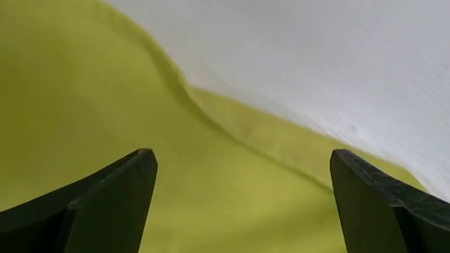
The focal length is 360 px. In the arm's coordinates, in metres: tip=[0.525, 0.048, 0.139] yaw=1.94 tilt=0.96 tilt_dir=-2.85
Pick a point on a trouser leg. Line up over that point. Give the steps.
Trouser leg: pixel (95, 120)
Going straight down, the gripper lands at: (231, 149)
Gap right in the picture ~ -0.096 m
Gap up in the picture ~ 0.022 m
Picture right, in the arm's axes = (cos(yaw), sin(yaw)) = (cos(1.94), sin(1.94)) = (-0.361, 0.933)
Picture up, in the arm's axes = (-sin(yaw), cos(yaw)) = (-0.933, -0.361)
Move = gap right * picture right + gap up * picture up = -0.096 * (-0.361, 0.933) + 0.022 * (-0.933, -0.361) = (0.014, -0.098) m
New position = tip + move = (0.525, 0.048) + (0.014, -0.098) = (0.539, -0.050) m
Length of the move = sqrt(0.014**2 + (-0.098)**2) = 0.099 m
Lined up to begin with (within 0.02 m)? 0.099 >= 0.02, so no
